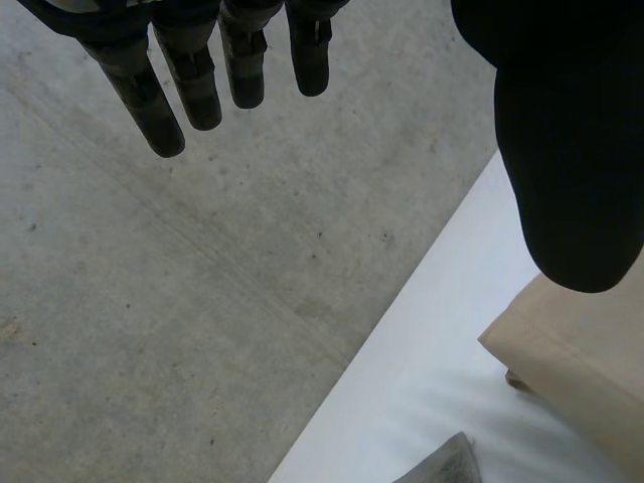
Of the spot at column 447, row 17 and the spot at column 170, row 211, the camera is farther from the spot at column 447, row 17.
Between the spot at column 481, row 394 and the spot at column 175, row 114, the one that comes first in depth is the spot at column 481, row 394.
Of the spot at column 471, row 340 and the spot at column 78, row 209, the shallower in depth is the spot at column 471, row 340.
